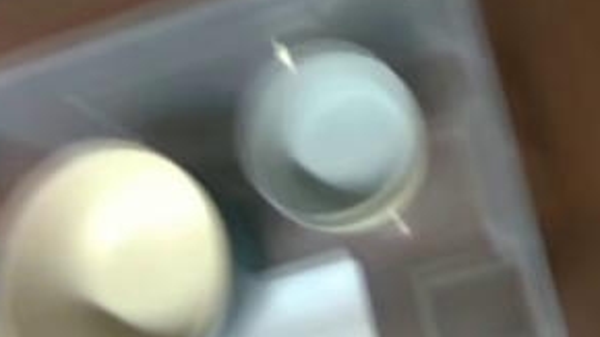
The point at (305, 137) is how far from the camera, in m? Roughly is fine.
0.49 m
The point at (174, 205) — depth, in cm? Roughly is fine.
53 cm
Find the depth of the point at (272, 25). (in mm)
435 mm
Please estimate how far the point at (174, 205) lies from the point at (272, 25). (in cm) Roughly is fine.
17 cm
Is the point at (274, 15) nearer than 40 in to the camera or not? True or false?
True
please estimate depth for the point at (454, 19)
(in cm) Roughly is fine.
39 cm
